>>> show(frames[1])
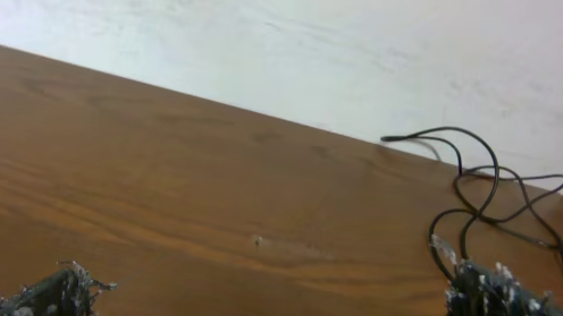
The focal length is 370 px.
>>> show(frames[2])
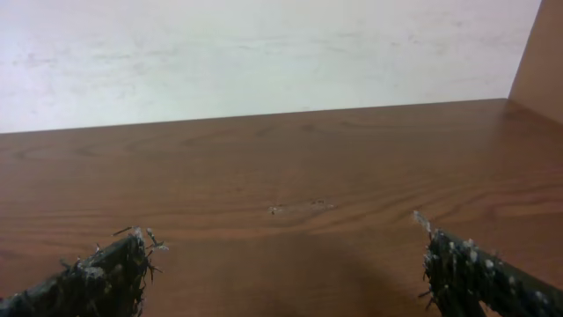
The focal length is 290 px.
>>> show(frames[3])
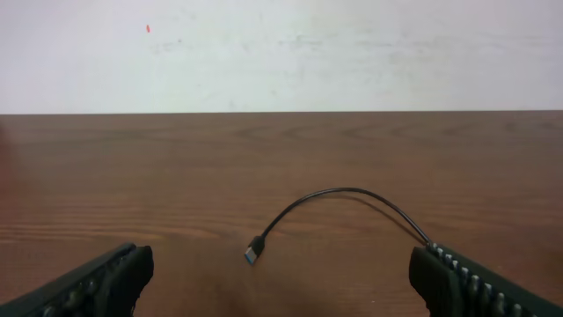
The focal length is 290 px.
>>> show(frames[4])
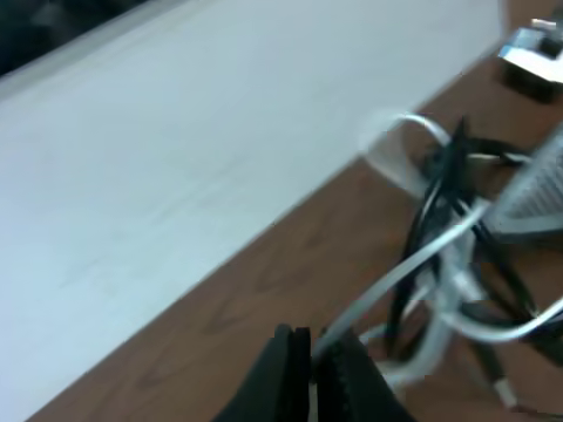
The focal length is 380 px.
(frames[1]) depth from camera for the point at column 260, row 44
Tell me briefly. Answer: The depth is 56.3 cm.
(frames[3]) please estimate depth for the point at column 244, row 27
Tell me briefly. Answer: Roughly 52.4 cm from the viewpoint.
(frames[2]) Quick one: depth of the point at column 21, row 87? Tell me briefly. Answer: 55.7 cm, roughly.
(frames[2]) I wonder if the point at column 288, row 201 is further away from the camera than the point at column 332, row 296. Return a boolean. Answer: True
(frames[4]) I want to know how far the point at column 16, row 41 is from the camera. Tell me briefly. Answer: Roughly 47.5 cm.
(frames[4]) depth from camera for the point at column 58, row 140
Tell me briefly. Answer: Close to 48.2 cm.
